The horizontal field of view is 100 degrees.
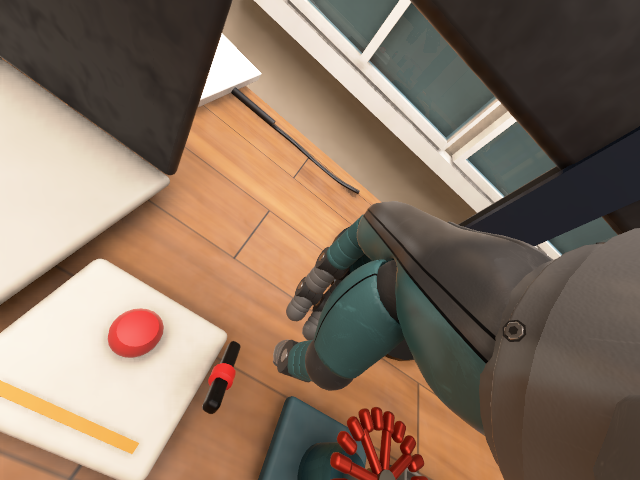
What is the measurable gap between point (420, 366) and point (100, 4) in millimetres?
346

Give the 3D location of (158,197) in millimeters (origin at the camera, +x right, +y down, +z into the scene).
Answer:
(-213, -56, 352)

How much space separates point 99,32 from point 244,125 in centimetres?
30.9

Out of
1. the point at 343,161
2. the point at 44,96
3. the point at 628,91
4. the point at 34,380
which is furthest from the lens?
the point at 343,161

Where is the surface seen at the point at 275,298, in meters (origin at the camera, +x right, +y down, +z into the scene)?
(-0.063, 0.083, 0.377)

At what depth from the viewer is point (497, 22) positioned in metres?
0.242

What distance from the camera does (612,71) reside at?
24.2cm

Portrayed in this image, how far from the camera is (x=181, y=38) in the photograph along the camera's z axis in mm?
222

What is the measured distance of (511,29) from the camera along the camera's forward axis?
242mm

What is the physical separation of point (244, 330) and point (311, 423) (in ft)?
0.422

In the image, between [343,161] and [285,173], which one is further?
[343,161]

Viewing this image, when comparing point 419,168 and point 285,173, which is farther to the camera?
point 419,168

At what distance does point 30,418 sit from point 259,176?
15.62 inches

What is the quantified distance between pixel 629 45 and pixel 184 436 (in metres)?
0.524

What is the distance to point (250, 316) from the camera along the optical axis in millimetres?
342

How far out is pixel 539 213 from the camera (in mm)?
335

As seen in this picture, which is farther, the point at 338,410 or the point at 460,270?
the point at 338,410

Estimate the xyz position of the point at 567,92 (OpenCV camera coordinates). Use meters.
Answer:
(0.241, -0.143, 0.259)

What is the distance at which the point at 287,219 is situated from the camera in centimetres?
47.2

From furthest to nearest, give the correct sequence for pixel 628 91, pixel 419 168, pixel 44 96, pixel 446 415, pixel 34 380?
pixel 419 168 → pixel 446 415 → pixel 44 96 → pixel 628 91 → pixel 34 380

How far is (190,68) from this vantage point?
236mm

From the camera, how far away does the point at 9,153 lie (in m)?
0.249

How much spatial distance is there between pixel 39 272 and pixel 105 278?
4.4 centimetres
